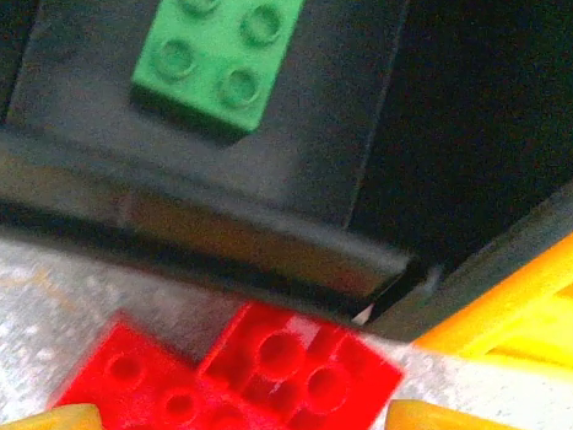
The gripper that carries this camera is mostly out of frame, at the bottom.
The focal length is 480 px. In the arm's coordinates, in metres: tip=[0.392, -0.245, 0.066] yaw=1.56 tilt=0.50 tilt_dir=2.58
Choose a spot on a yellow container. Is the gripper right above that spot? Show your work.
Yellow container: pixel (551, 320)
Spot straight below the gripper: (210, 386)
Gap right in the picture ≈ 0.078 m
Gap up in the picture ≈ 0.017 m
Picture right, in the arm's axes = (cos(yaw), sin(yaw)) = (cos(1.56), sin(1.56)) = (0.011, 1.000)
Picture up, in the arm's axes = (-sin(yaw), cos(yaw)) = (-1.000, 0.011)
Move = gap right * picture right + gap up * picture up = 0.078 * (0.011, 1.000) + 0.017 * (-1.000, 0.011) = (-0.016, 0.078) m
New position = tip + move = (0.392, -0.245) + (-0.016, 0.078) = (0.376, -0.167) m
Distance to move = sqrt((-0.016)^2 + 0.078^2) = 0.080 m
Lined up (within 0.02 m)? 0.080 >= 0.02, so no
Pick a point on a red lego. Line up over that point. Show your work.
Red lego: pixel (299, 369)
Spot straight below the gripper: (210, 386)
Gap right in the picture ≈ 0.023 m
Gap up in the picture ≈ 0.002 m
Picture right, in the arm's axes = (cos(yaw), sin(yaw)) = (cos(1.56), sin(1.56)) = (0.011, 1.000)
Picture up, in the arm's axes = (-sin(yaw), cos(yaw)) = (-1.000, 0.011)
Move = gap right * picture right + gap up * picture up = 0.023 * (0.011, 1.000) + 0.002 * (-1.000, 0.011) = (-0.002, 0.023) m
New position = tip + move = (0.392, -0.245) + (-0.002, 0.023) = (0.390, -0.222) m
Distance to move = sqrt((-0.002)^2 + 0.023^2) = 0.023 m
Already lined up (within 0.02 m)? 0.023 >= 0.02, so no
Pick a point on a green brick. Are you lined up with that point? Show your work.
Green brick: pixel (223, 25)
Spot straight below the gripper: (210, 386)
Gap right in the picture ≈ 0.002 m
Gap up in the picture ≈ 0.086 m
Picture right, in the arm's axes = (cos(yaw), sin(yaw)) = (cos(1.56), sin(1.56)) = (0.011, 1.000)
Picture up, in the arm's axes = (-sin(yaw), cos(yaw)) = (-1.000, 0.011)
Move = gap right * picture right + gap up * picture up = 0.002 * (0.011, 1.000) + 0.086 * (-1.000, 0.011) = (-0.086, 0.003) m
New position = tip + move = (0.392, -0.245) + (-0.086, 0.003) = (0.306, -0.242) m
Distance to move = sqrt((-0.086)^2 + 0.003^2) = 0.086 m
Lined up (within 0.02 m)? 0.086 >= 0.02, so no
